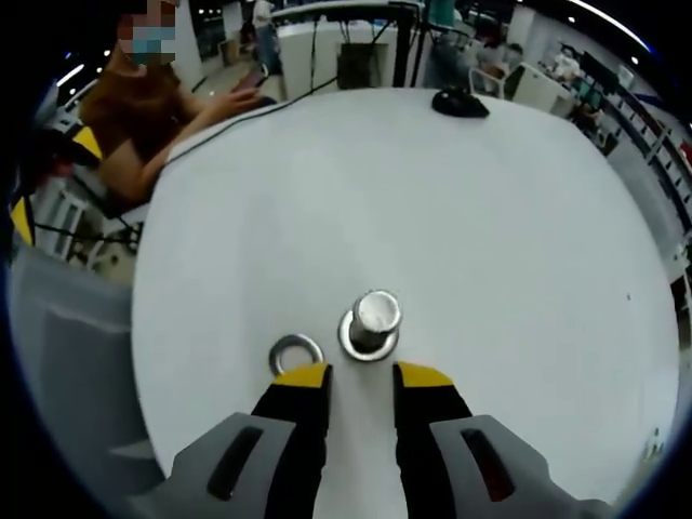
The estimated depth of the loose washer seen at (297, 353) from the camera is 0.136 metres.
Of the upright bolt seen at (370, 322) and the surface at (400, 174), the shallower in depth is the upright bolt seen at (370, 322).
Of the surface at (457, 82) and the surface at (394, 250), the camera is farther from the surface at (457, 82).
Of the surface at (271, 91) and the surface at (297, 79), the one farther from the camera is the surface at (271, 91).
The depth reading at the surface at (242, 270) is 0.161 metres.
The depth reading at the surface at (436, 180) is 0.205 metres.
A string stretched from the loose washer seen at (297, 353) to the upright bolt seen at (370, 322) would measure 0.079 metres.
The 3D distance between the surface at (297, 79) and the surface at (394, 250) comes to 2.018 metres.
